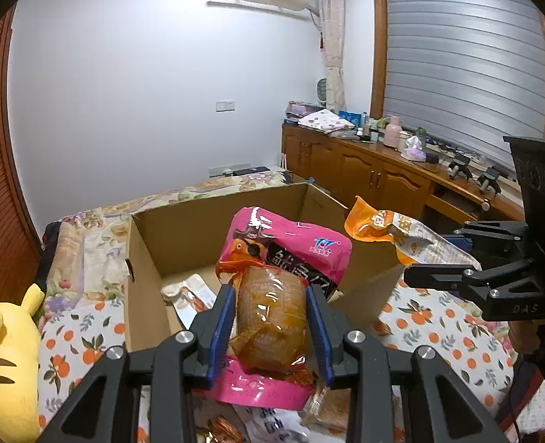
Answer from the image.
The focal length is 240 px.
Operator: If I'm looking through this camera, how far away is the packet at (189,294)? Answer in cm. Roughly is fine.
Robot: Depth: 32 centimeters.
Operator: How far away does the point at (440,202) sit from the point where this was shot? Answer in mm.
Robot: Depth: 1082 millimeters.
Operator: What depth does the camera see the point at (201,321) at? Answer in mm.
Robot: About 91 millimeters from the camera.
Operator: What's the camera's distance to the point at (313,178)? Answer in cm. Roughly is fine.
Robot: Roughly 206 centimeters.
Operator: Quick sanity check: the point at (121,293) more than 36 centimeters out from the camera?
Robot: yes
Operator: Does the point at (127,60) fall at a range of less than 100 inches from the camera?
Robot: yes
